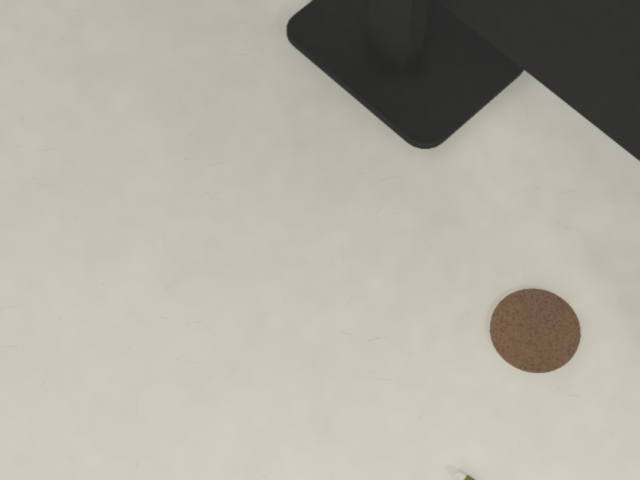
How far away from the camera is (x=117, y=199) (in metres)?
1.324

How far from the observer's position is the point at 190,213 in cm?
131.7

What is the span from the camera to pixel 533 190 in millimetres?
1329

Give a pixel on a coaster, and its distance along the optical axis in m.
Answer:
[535, 330], 1.255 m

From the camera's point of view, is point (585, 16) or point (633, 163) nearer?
point (585, 16)

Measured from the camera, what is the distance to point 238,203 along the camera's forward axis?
1322mm

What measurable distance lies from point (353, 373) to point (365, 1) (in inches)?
16.76

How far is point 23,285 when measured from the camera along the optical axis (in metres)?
1.280

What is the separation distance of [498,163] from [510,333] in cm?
19.0

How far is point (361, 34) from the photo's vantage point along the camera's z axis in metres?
1.405

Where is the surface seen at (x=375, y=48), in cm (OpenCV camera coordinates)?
(5.9, -20.2, 139.3)

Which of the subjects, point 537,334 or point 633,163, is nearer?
point 537,334

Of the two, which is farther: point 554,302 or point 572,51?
point 554,302

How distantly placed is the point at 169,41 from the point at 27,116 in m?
0.171

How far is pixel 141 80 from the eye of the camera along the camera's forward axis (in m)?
1.390

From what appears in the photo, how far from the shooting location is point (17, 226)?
131.0cm

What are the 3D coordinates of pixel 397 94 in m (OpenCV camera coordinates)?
(0.080, -0.151, 1.370)

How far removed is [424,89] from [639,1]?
1.147 feet
